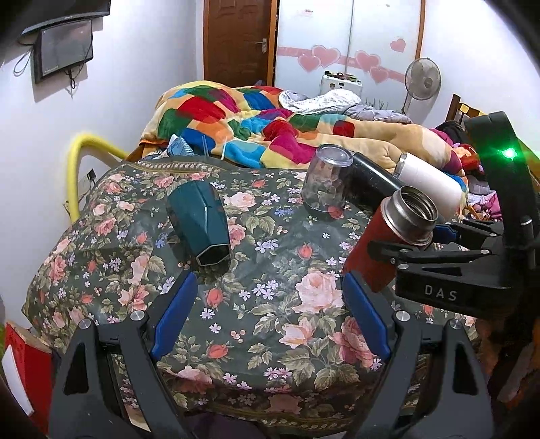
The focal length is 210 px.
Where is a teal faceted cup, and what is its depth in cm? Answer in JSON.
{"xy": [203, 223], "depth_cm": 21.6}
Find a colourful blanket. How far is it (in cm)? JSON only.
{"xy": [270, 125], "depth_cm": 69.3}
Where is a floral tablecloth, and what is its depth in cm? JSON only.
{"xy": [270, 304], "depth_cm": 21.4}
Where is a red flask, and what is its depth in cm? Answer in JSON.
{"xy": [369, 270], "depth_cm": 17.9}
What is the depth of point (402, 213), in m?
0.14
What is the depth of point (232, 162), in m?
0.58
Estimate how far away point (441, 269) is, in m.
0.09
